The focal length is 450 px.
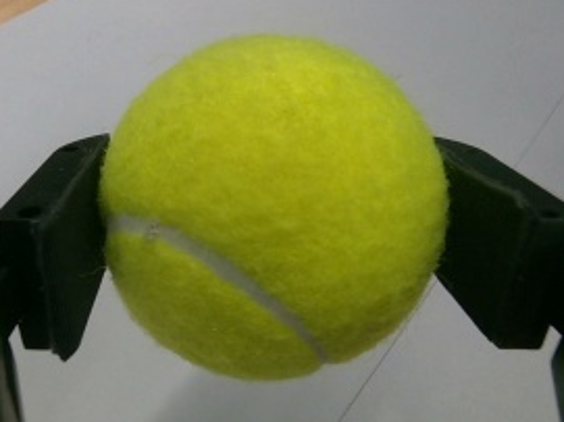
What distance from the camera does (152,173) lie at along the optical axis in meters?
0.08

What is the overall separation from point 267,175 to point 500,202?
4.6cm

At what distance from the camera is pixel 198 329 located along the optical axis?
8.2cm

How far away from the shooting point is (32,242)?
70 millimetres

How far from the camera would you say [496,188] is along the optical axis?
8.9 centimetres

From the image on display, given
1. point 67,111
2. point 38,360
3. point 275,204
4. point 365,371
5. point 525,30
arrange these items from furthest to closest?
point 525,30 > point 67,111 > point 365,371 > point 38,360 > point 275,204

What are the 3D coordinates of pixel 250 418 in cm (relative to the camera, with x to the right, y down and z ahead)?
(-1.3, 8.5, 18.4)

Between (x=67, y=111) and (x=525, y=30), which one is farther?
(x=525, y=30)

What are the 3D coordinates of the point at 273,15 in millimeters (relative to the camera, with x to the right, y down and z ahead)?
(-6, -138, 318)

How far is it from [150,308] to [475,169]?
7.1 cm

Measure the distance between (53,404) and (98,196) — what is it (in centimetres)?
12.7

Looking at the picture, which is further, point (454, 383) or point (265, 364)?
point (454, 383)

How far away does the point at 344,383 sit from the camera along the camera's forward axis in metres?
0.20

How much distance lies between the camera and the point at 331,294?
0.08 m

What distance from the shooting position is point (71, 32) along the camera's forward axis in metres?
0.28

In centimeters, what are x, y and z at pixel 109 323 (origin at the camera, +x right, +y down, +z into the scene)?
(-7.6, 5.0, 19.3)

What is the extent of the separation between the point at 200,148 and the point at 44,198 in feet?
0.10

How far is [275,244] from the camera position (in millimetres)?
73

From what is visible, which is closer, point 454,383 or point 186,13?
point 454,383

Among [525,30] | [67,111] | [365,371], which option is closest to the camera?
[365,371]

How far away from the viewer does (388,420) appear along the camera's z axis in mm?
193

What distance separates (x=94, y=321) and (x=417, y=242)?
0.520 feet
